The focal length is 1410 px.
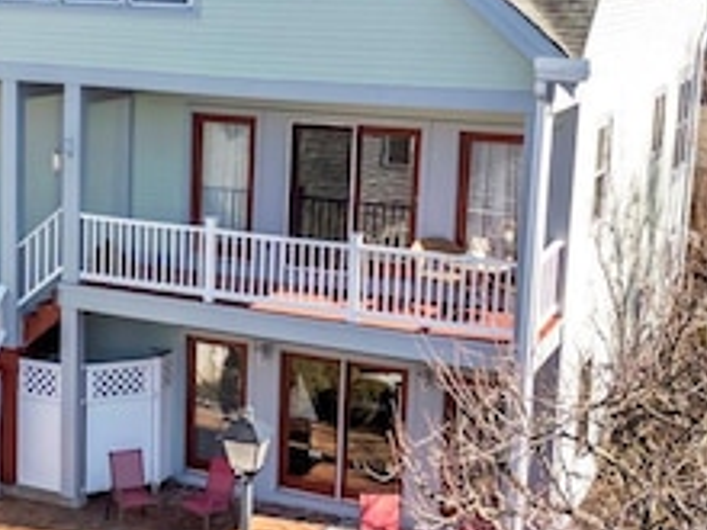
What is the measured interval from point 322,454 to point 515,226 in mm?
3665

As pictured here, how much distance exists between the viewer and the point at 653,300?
67.9ft

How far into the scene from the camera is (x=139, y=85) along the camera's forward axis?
54.5 ft

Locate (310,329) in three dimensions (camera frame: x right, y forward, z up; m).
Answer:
(-0.50, 15.99, -0.72)

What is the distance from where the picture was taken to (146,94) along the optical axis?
17.9 metres

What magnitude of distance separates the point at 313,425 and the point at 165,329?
2.24 metres

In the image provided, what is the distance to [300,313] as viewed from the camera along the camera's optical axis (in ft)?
52.3

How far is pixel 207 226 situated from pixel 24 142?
3.23 m

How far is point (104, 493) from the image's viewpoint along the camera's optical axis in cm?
1758

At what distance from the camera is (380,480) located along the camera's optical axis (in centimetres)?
1760

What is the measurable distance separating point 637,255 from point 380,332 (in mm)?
6124

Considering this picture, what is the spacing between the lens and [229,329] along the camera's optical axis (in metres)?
16.4

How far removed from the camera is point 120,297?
55.0 ft

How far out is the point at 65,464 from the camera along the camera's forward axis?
1732 cm

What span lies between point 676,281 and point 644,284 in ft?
3.75

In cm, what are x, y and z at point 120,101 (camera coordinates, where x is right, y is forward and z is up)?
(-298, 1794, 211)

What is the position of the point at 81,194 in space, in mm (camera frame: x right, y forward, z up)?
(-3338, 17211, 871)

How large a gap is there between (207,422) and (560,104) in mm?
6318
